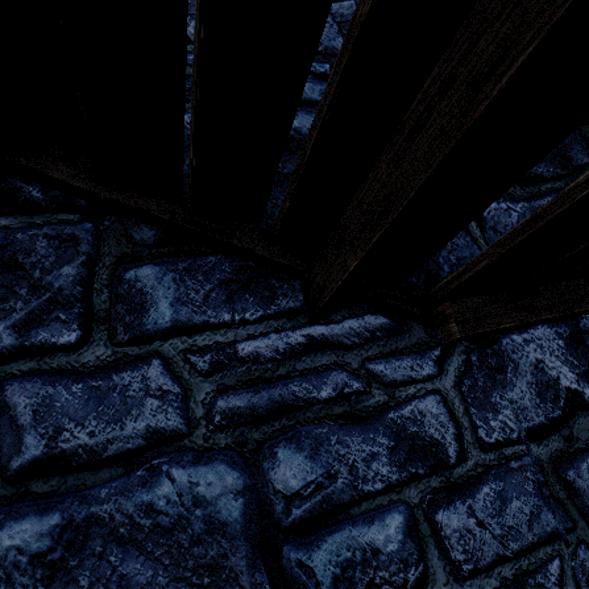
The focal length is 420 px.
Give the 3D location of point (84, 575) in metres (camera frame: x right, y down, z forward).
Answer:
(-0.69, 0.93, 1.39)

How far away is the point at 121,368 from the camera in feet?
5.53

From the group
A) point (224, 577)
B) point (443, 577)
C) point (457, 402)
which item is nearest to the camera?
point (224, 577)

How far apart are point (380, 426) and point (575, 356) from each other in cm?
132

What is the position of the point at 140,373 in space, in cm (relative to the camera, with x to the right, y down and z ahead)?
(-61, 32, 169)

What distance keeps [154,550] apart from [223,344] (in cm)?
79

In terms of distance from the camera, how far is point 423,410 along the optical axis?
193 cm

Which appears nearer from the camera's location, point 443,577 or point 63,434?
point 63,434

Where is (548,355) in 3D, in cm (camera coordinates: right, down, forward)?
(142, 34, 225)

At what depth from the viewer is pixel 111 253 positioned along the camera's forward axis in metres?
1.87

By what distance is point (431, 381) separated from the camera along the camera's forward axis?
78.9 inches

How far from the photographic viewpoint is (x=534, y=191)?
9.05ft

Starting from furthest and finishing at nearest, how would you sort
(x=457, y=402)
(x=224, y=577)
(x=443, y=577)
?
(x=457, y=402) > (x=443, y=577) > (x=224, y=577)

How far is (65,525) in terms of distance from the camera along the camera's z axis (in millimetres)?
1435

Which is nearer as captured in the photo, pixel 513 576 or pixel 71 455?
pixel 71 455

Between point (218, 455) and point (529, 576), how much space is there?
1.46 m

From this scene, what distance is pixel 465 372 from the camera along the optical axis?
6.81 feet

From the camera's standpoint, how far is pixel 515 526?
1.81m

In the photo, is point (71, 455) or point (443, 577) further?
point (443, 577)

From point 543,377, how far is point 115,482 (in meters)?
2.11

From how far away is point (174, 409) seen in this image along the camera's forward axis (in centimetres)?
167

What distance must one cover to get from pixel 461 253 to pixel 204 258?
1435 mm

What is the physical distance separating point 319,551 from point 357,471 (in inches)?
13.4
